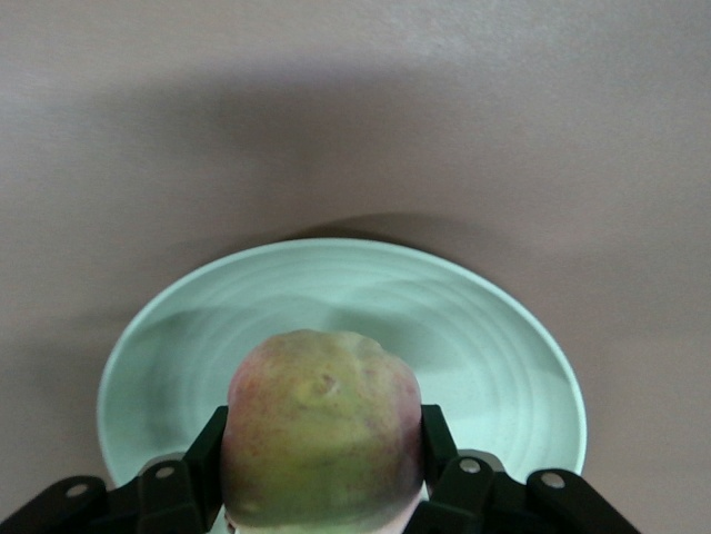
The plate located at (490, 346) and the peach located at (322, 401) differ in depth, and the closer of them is the peach.
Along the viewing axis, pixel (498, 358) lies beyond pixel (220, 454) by 69 millimeters.
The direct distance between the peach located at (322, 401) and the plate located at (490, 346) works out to 104 millimeters.
